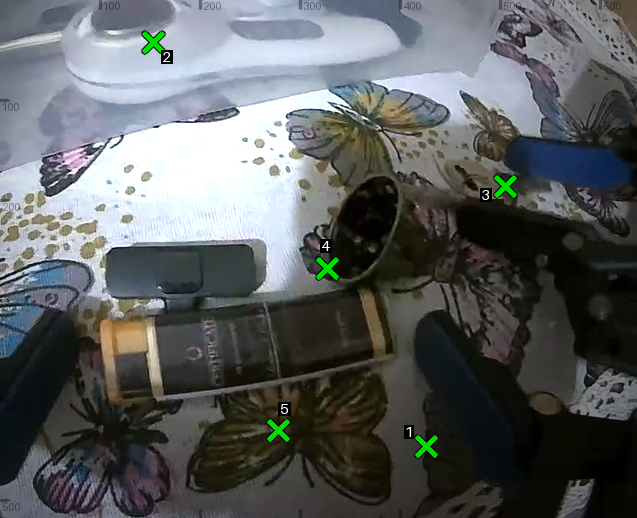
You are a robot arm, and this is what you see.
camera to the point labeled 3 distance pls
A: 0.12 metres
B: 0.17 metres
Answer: B
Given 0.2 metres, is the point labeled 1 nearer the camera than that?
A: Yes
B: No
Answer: A
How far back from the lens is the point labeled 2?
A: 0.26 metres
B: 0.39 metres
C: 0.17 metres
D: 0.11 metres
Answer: D
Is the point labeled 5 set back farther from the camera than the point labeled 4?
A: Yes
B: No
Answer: B
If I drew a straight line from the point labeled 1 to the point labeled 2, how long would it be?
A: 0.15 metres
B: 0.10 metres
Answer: A
